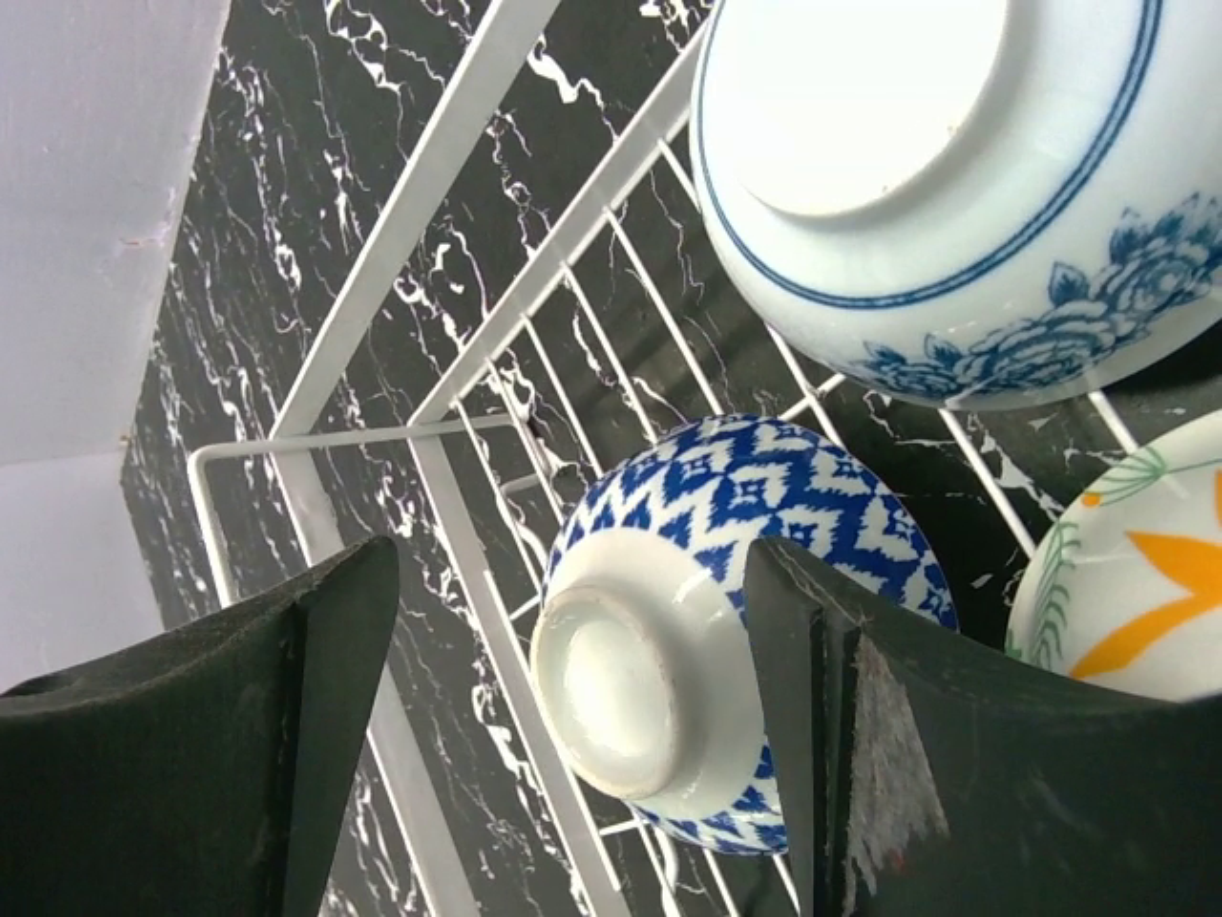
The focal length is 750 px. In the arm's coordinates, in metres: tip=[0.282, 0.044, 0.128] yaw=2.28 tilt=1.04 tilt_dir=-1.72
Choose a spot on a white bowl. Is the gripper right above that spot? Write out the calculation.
White bowl: at (1117, 602)
Going straight down, the gripper lands at: (655, 529)
Offset right in the image: about 0.085 m
Offset up in the image: about 0.002 m
Image right, in the arm's axes = (cos(yaw), sin(yaw)) = (cos(2.28), sin(2.28)) = (-0.651, 0.759)
Image up, in the arm's axes = (-sin(yaw), cos(yaw)) = (-0.759, -0.651)
Move = offset right * image right + offset up * image up = 0.085 * (-0.651, 0.759) + 0.002 * (-0.759, -0.651) = (-0.057, 0.063) m
New position = tip + move = (0.282, 0.044) + (-0.057, 0.063) = (0.225, 0.107) m
Length of the move = sqrt((-0.057)^2 + 0.063^2) = 0.085 m
Lined up (within 0.02 m)? 0.085 >= 0.02, so no
